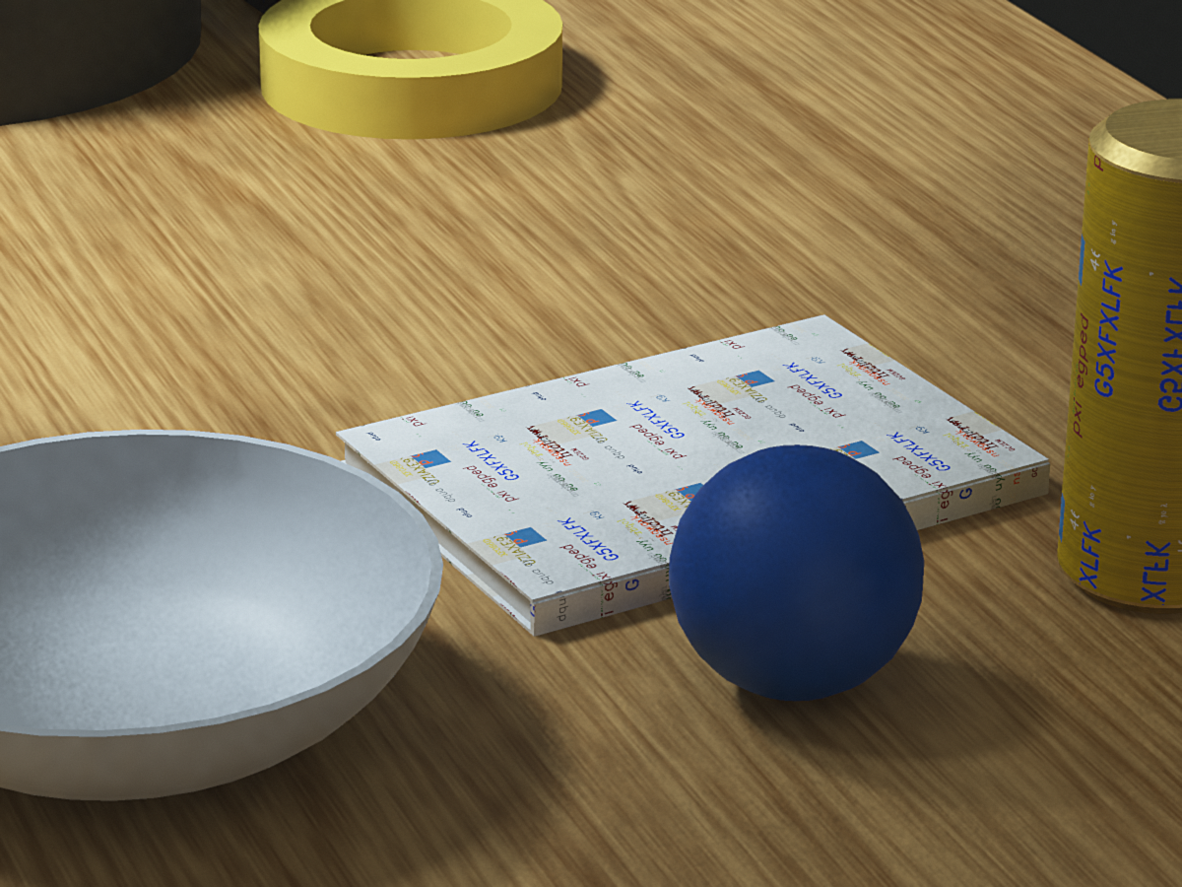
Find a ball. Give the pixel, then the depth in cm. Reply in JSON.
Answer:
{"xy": [796, 573], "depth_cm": 88.9}

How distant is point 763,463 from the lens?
90.8cm

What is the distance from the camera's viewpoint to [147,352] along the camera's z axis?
1.12 m

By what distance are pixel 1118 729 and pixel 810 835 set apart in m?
0.10

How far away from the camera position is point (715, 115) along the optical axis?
4.310 feet

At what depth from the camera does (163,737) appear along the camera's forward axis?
2.721ft

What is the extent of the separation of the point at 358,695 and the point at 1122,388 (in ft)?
0.75

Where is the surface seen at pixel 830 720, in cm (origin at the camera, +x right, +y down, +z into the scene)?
(6.3, 7.2, 92.0)

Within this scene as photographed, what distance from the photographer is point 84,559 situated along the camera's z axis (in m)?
0.96

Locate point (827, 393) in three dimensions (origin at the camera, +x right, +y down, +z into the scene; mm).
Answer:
(72, -15, 1073)

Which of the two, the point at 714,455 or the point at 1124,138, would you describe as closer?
the point at 1124,138

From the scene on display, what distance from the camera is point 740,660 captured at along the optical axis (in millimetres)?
903

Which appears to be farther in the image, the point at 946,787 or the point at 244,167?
the point at 244,167

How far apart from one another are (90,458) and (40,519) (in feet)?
0.07

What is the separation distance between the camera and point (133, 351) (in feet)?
3.68

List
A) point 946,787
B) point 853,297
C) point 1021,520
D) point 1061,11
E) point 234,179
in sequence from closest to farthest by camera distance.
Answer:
point 946,787, point 1021,520, point 853,297, point 234,179, point 1061,11

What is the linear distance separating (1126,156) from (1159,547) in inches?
4.37

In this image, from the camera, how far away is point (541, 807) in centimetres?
88.1
